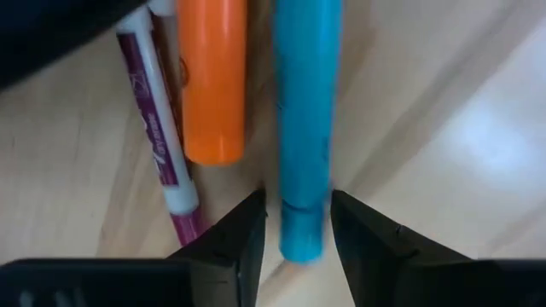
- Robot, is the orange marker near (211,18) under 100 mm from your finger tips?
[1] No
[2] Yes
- [2] Yes
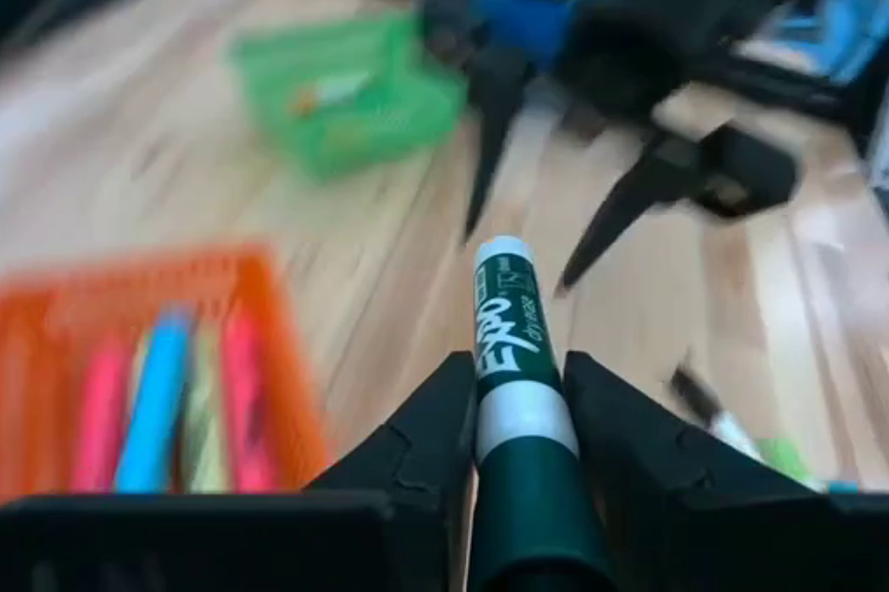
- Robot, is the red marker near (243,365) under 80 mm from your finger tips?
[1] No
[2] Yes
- [1] No
